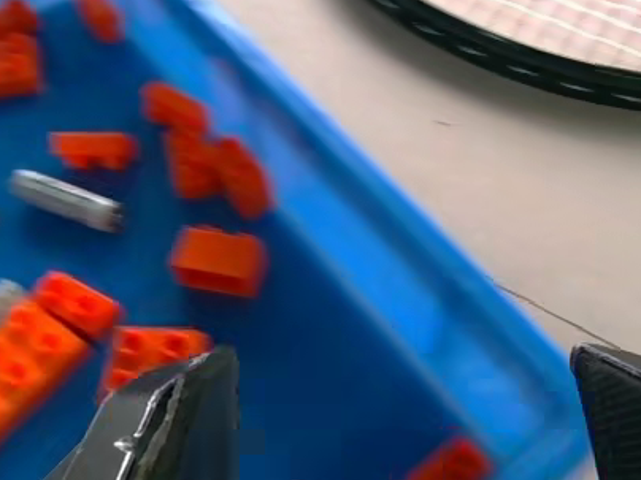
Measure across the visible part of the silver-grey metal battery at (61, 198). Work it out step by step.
True size ≈ 4.7 cm
Endpoints: (12, 180), (122, 220)
Size in the image = √((122 − 12)² + (220 − 180)²) = 117 px
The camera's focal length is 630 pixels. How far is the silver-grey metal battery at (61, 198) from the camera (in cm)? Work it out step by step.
Depth = focal length × true size ÷ size in the image = 630 × 4.7 ÷ 117 = 25.3 cm
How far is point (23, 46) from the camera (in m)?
0.288
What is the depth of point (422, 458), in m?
0.192
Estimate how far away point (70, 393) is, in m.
0.212
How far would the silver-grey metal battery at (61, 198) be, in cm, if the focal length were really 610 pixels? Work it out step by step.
Depth = focal length × true size ÷ size in the image = 610 × 4.7 ÷ 117 = 24.5 cm
